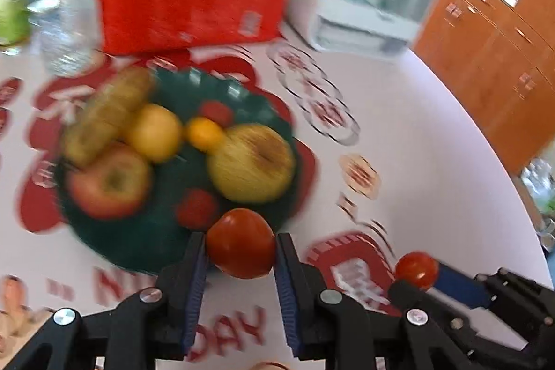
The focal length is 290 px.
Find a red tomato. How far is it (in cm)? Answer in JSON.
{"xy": [241, 241], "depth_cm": 10.9}
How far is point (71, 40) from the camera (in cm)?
31.8
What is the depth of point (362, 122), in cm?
37.5
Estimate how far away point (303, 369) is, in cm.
18.9
